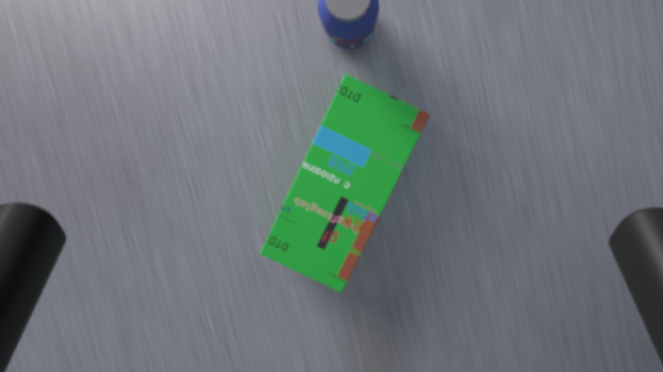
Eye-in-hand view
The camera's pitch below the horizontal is 80°.
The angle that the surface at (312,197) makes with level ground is 0°.
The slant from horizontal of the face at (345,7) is 0°.
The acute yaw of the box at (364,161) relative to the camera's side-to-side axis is 65°.
